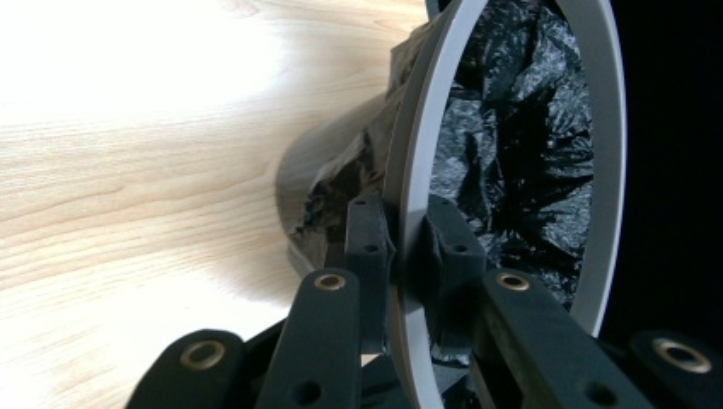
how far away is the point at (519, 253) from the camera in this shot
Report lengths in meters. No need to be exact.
Roughly 0.32 m.
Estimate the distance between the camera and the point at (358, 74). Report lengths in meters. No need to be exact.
Roughly 0.48 m.
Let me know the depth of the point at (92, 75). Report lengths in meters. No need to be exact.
Roughly 0.29 m.
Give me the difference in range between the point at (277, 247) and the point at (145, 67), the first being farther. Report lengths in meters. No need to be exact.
Roughly 0.07 m.
